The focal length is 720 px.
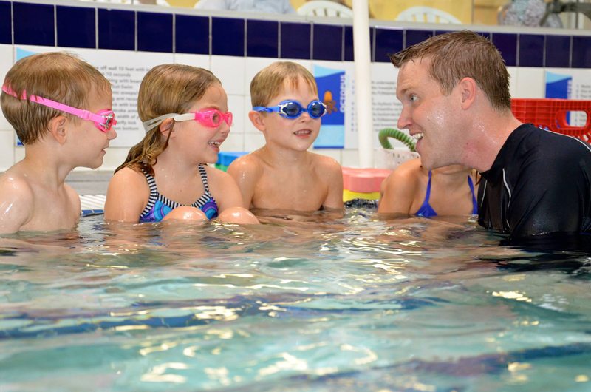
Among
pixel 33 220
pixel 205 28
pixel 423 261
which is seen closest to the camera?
pixel 423 261

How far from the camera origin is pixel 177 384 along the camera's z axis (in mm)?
1428

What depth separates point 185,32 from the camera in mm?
6566

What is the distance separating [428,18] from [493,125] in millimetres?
5380

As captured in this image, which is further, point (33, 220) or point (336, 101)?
point (336, 101)

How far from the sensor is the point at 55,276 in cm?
233

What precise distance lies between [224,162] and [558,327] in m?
4.31

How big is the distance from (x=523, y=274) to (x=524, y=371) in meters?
0.97

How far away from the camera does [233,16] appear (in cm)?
675

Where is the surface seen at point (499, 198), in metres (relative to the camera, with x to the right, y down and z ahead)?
(0.92, 0.01, 3.28)

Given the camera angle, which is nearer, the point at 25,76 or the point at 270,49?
the point at 25,76

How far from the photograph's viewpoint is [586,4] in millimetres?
8250

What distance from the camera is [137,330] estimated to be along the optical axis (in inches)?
68.7

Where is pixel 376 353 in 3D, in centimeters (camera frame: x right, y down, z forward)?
(18, 35, 160)

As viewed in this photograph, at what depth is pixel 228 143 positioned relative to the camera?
22.0ft

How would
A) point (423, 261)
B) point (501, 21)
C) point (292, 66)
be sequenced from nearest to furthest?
point (423, 261)
point (292, 66)
point (501, 21)

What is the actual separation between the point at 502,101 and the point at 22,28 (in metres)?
4.41

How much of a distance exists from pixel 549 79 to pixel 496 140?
16.3 feet

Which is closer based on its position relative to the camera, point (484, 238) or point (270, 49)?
point (484, 238)

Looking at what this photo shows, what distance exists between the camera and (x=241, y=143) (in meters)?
6.75

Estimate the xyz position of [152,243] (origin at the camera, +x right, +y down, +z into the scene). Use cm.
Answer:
(-61, 20, 306)

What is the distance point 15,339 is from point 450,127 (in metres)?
2.15

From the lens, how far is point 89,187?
5.67 meters
